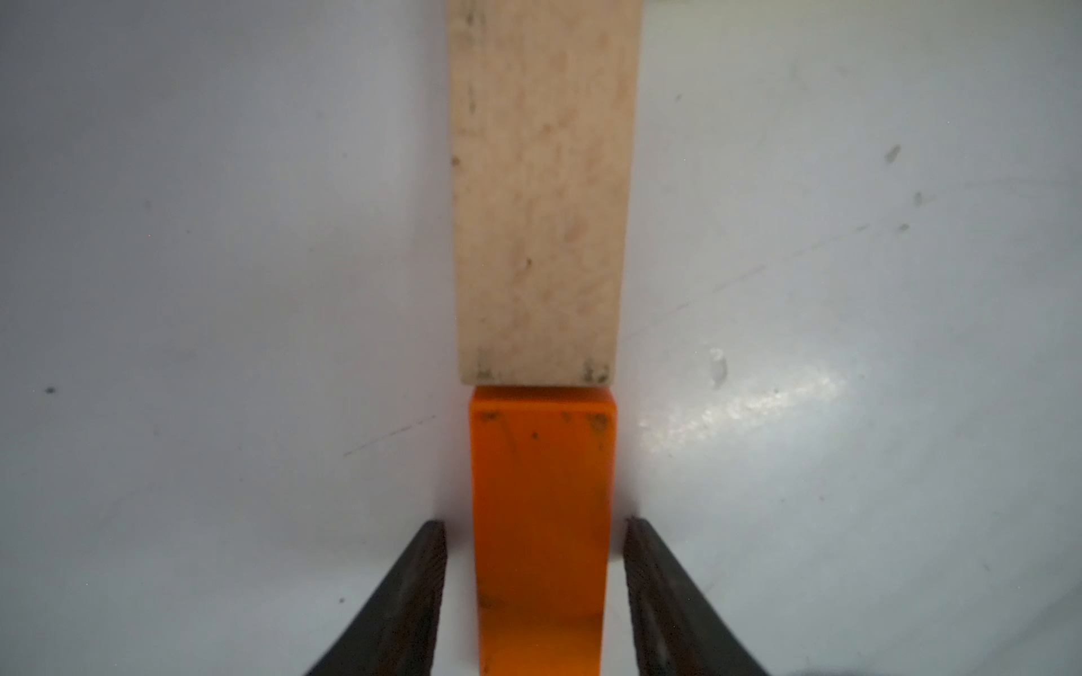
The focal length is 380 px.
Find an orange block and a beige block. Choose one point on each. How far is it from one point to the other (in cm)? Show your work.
Orange block: at (541, 515), depth ≈ 7.6 cm
Beige block: at (539, 194), depth ≈ 6.1 cm
Gap across the image ≈ 5.5 cm
Depth gap = 7.6 - 6.1 = 1.5 cm
Straight-line distance = √(gap across the image² + depth gap²) = √(5.5² + 1.5²) = 5.7 cm
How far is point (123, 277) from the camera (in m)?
0.079
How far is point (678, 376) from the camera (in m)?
0.084
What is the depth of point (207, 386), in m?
0.085
